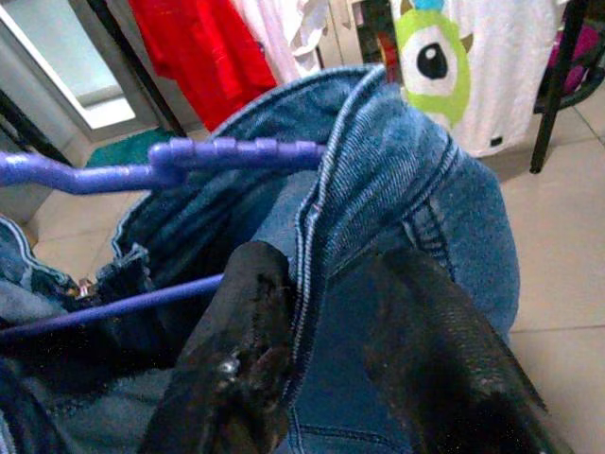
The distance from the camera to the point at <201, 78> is 73.8 cm.
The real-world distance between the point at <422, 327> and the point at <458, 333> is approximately 0.6 cm.
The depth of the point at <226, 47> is 59.8 cm.
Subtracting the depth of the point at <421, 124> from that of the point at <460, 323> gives -4.6 cm.
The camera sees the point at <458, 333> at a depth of 6.3 cm.
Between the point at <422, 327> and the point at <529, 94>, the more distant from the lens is the point at <529, 94>.
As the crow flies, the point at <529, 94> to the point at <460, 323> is 81.7 cm.
